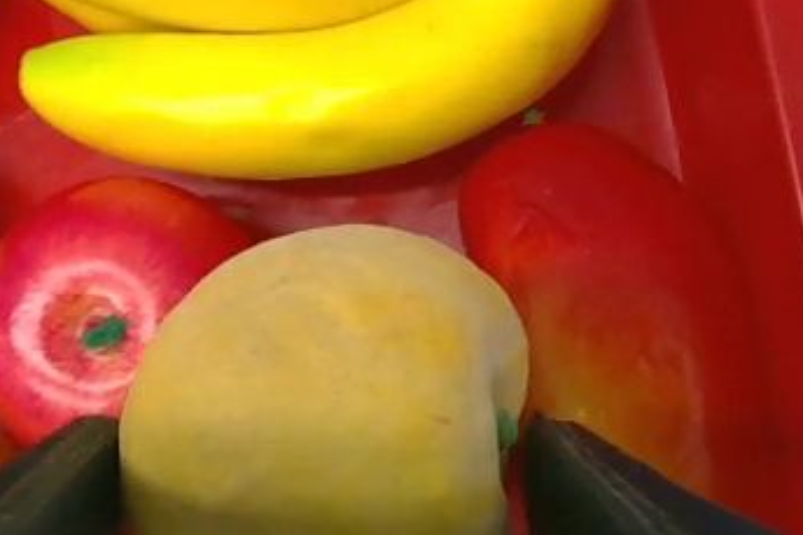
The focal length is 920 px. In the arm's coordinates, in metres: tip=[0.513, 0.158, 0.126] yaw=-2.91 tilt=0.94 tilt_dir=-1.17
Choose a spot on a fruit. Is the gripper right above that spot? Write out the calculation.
Fruit: at (320, 419)
Going straight down, the gripper lands at: (308, 425)
Gap right in the image ≈ 0.009 m
Gap up in the image ≈ 0.003 m
Image right, in the arm's axes = (cos(yaw), sin(yaw)) = (cos(-2.91), sin(-2.91)) = (-0.973, -0.230)
Image up, in the arm's axes = (-sin(yaw), cos(yaw)) = (0.230, -0.973)
Move = gap right × image right + gap up × image up = 0.009 × (-0.973, -0.230) + 0.003 × (0.230, -0.973) = (-0.008, -0.005) m
New position = tip + move = (0.513, 0.158) + (-0.008, -0.005) = (0.505, 0.153) m
Length of the move = √((-0.008)² + (-0.005)²) = 0.009 m
Lined up (within 0.02 m)? 0.009 < 0.02, so yes
